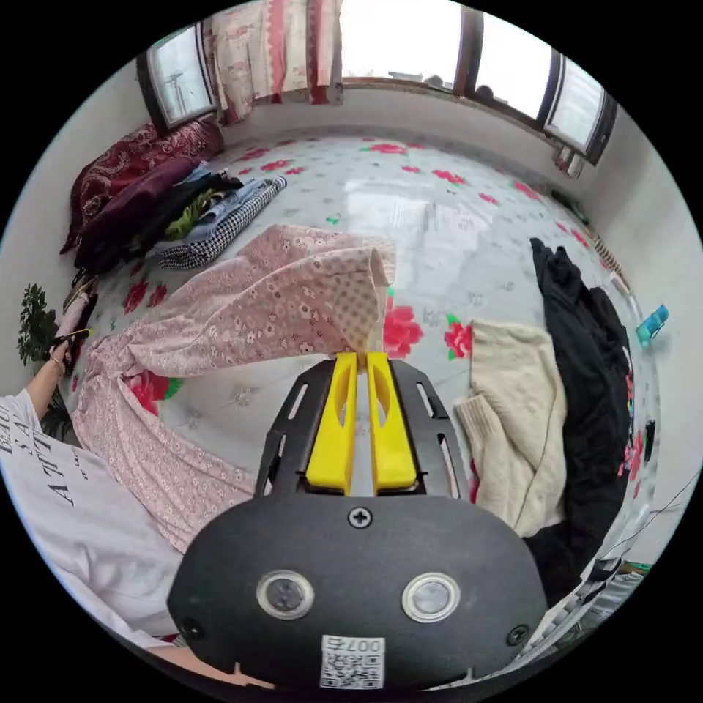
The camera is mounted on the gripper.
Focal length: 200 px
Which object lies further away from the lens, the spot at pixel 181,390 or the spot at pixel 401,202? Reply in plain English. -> I think the spot at pixel 401,202.
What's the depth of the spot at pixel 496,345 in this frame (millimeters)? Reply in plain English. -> Looks like 278 millimeters.
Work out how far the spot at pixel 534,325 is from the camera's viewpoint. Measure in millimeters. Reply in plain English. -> It's roughly 298 millimeters from the lens.
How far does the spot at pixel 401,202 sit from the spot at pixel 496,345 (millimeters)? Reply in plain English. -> Roughly 409 millimeters in a straight line.
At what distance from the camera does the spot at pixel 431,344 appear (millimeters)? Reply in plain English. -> 290 millimeters or so.
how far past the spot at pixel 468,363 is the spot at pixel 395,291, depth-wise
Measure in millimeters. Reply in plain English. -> Something like 45 millimeters.
